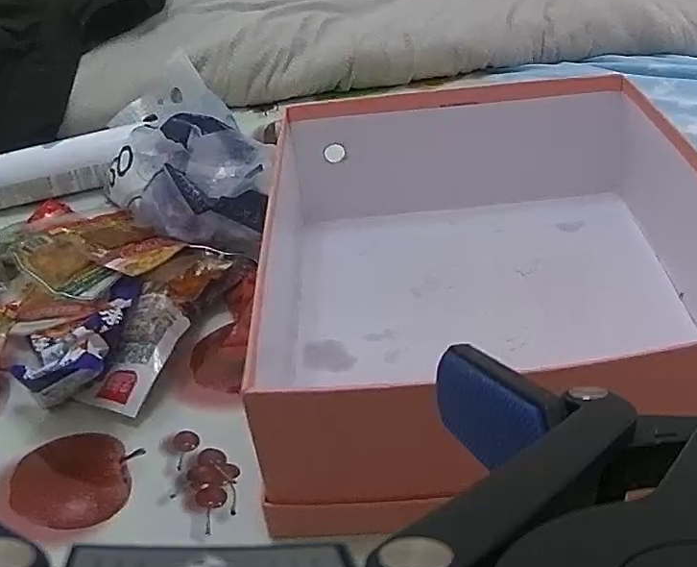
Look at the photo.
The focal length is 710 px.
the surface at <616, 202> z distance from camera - 63.3 centimeters
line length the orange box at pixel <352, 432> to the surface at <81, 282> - 34.3 centimeters
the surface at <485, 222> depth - 63.5 centimeters
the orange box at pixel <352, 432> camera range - 33.8 centimeters
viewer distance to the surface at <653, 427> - 9.1 centimeters
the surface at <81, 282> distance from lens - 58.1 centimeters
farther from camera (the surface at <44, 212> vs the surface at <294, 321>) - the surface at <44, 212>
